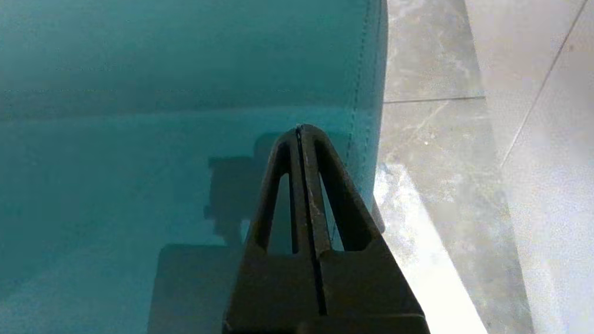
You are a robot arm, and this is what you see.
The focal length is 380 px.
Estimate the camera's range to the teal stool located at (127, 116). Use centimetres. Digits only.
19.5

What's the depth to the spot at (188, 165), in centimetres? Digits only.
18.0

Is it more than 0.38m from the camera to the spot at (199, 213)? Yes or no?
no

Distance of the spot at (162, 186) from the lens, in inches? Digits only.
7.0

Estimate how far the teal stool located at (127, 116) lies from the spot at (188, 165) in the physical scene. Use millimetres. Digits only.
49

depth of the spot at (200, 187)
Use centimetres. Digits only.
17.5

